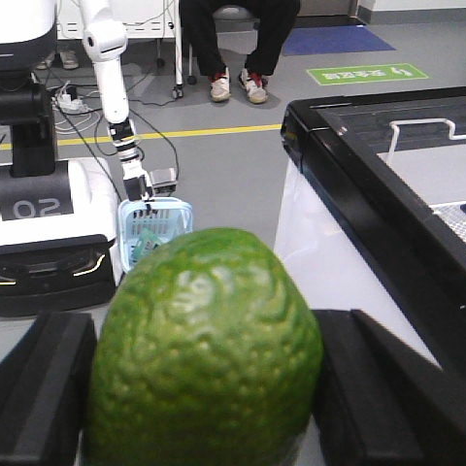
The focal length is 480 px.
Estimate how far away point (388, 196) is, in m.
0.639
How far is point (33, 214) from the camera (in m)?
1.504
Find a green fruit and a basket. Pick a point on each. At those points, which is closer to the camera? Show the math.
Green fruit: pixel (207, 358), depth ≈ 9.2 cm
Basket: pixel (151, 222), depth ≈ 153.8 cm
Depths: 9.2 < 153.8
Closer to the camera: green fruit
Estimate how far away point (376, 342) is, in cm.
9.9
